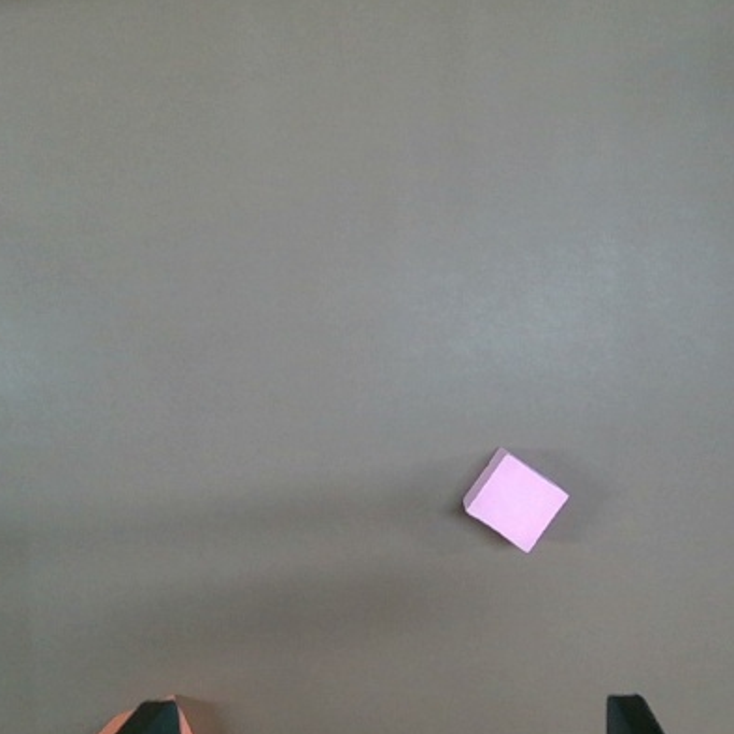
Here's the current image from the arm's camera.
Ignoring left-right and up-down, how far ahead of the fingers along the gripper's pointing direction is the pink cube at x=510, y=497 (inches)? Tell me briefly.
Roughly 16.7 inches ahead of the tips.
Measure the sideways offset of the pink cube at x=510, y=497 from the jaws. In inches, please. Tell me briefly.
From here, 2.8 inches right.
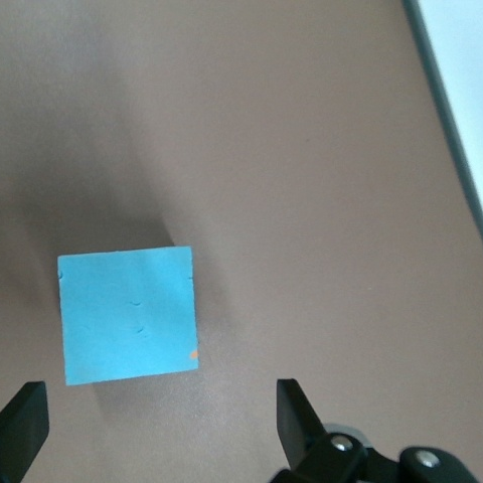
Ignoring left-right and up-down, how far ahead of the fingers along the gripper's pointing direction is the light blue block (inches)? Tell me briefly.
Roughly 0.7 inches ahead of the tips.
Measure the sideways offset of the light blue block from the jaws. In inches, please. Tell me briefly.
From here, 0.7 inches left.
